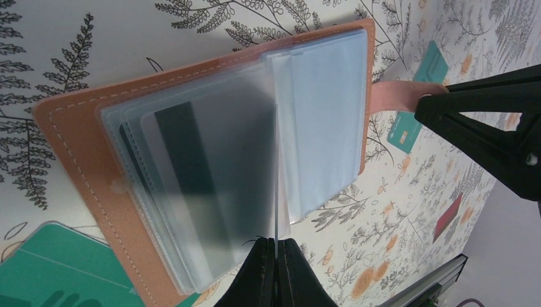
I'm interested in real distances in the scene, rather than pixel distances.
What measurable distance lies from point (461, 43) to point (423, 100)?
129 millimetres

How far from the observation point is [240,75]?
10.7cm

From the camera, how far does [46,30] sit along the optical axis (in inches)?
2.94

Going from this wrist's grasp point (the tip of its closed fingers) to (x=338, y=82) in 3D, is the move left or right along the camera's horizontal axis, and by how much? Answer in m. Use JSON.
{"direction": "right", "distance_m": 0.033}

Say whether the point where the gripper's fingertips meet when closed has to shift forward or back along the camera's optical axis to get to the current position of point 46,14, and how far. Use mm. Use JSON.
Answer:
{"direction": "back", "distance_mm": 22}

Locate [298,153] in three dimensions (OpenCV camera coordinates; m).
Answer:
(0.014, 0.001, 0.142)

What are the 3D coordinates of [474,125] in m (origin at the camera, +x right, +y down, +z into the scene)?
(0.129, -0.017, 0.173)

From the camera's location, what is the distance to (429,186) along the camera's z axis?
0.327 m

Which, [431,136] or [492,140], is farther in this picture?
[431,136]

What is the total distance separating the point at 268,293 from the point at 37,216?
8.0cm

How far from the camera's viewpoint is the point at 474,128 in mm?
172

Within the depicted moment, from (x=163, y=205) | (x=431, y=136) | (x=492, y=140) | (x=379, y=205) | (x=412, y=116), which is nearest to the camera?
(x=163, y=205)

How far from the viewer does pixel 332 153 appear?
0.161m

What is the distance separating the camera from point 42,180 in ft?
0.280

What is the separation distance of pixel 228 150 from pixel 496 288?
85.3cm

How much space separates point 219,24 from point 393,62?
0.442 feet

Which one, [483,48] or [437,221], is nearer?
[483,48]

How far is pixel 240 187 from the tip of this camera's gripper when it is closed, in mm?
38

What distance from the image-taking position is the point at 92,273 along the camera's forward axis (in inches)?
4.16

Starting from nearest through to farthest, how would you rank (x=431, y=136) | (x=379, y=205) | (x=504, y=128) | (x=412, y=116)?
(x=412, y=116) < (x=379, y=205) < (x=431, y=136) < (x=504, y=128)

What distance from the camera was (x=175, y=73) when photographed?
0.097 m

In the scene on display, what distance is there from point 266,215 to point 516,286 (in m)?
0.806

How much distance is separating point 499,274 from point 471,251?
7.0 cm

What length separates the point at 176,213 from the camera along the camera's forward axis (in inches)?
4.22

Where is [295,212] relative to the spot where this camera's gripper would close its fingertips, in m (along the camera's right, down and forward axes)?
(0.012, -0.001, 0.063)

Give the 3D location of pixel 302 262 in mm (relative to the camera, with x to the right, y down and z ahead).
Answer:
(8, 28, 71)

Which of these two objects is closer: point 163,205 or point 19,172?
point 19,172
